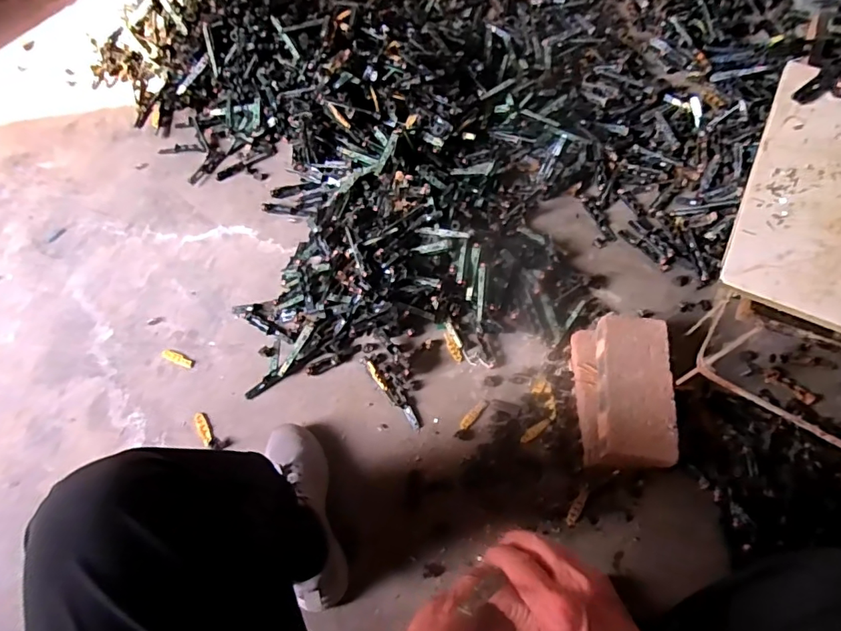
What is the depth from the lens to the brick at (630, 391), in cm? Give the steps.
Edge pixels: (614, 315), (629, 468)
Actual size across the view ≈ 24.1 cm
Apparent size = sqrt((629 - 614)^2 + (468 - 315)^2) = 154 px
Focal length ≈ 500 px
Distance = focal length * actual size / apparent size = 500 * 24.1 / 154 = 78.2 cm
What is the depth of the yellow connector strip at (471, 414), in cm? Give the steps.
Edge pixels: (486, 401), (458, 430)
Actual size across the view ≈ 6.8 cm
Apparent size = sqrt((486 - 458)^2 + (430 - 401)^2) = 40 px
Distance = focal length * actual size / apparent size = 500 * 6.8 / 40 = 85.0 cm
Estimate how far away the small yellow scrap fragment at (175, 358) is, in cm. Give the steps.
Edge pixels: (162, 351), (194, 365)
Actual size across the view ≈ 6.3 cm
Apparent size = sqrt((194 - 162)^2 + (365 - 351)^2) = 35 px
Distance = focal length * actual size / apparent size = 500 * 6.3 / 35 = 90.0 cm
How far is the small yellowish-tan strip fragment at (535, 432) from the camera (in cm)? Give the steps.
Edge pixels: (520, 442), (550, 419)
Actual size across the view ≈ 6.2 cm
Apparent size = sqrt((550 - 520)^2 + (442 - 419)^2) = 38 px
Distance = focal length * actual size / apparent size = 500 * 6.2 / 38 = 81.6 cm
